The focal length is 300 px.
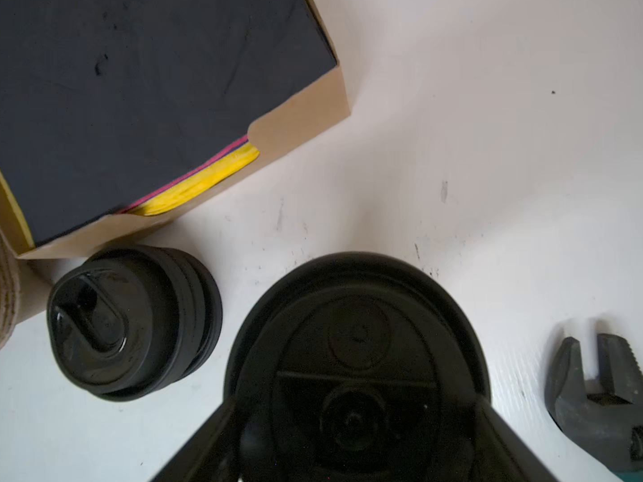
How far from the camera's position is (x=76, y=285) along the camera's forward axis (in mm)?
193

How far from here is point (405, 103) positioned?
0.21 m

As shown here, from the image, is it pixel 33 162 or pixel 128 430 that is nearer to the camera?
pixel 33 162

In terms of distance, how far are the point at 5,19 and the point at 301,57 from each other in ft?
0.61

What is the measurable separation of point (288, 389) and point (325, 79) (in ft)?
0.48

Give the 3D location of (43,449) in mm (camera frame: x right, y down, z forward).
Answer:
(-201, 142, 238)

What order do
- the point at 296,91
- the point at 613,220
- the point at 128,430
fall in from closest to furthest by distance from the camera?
the point at 296,91 < the point at 613,220 < the point at 128,430

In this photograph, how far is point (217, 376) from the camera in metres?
0.22

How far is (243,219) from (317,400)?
0.538ft

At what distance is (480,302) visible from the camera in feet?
0.65

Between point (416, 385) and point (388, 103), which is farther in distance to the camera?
point (388, 103)

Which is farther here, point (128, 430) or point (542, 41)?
point (128, 430)

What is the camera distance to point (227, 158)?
0.18 metres

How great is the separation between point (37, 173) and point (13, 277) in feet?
0.20

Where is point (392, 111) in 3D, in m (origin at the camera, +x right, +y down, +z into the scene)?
(0.053, -0.087, 0.215)

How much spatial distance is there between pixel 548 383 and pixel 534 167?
0.14 m

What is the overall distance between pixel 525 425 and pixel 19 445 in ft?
1.18

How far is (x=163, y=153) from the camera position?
180 millimetres

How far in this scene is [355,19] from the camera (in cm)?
22.2

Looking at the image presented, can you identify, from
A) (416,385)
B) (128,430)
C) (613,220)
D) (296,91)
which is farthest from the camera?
(128,430)

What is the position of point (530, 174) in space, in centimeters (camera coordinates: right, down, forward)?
(14.6, -4.3, 19.8)

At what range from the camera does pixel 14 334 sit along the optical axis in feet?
0.81

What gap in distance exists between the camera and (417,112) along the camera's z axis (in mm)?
212
